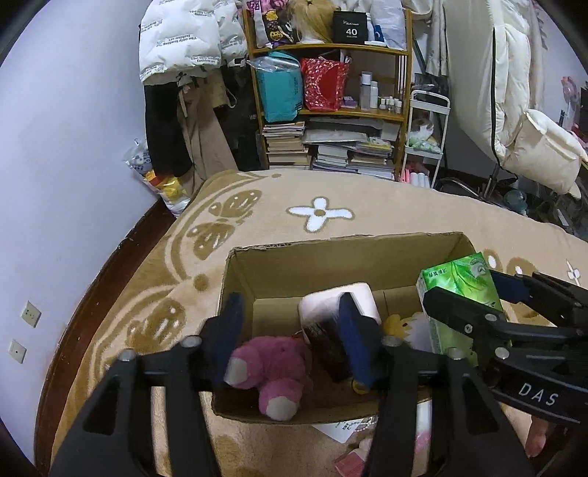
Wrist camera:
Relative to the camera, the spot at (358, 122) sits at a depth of 93 centimeters.
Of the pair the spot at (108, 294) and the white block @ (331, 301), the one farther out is the spot at (108, 294).
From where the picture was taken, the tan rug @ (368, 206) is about 40 centimeters away.
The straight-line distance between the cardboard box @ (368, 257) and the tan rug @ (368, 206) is 21 centimeters.
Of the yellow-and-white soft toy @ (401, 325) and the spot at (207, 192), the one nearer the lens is the yellow-and-white soft toy @ (401, 325).
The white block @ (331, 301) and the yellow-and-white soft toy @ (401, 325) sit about 9 centimeters from each other.
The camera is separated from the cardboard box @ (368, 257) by 21 centimeters.
